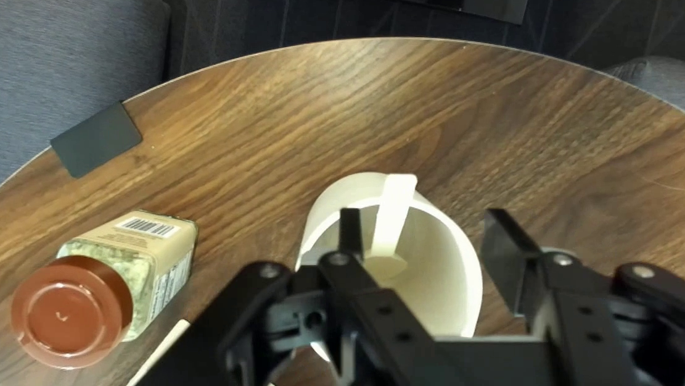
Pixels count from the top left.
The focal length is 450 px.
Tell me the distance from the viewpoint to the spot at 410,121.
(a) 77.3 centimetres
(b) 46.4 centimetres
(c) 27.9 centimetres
(c)
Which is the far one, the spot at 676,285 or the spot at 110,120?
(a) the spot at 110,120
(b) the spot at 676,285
(a)
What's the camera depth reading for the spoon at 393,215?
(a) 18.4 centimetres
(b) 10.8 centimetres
(a)
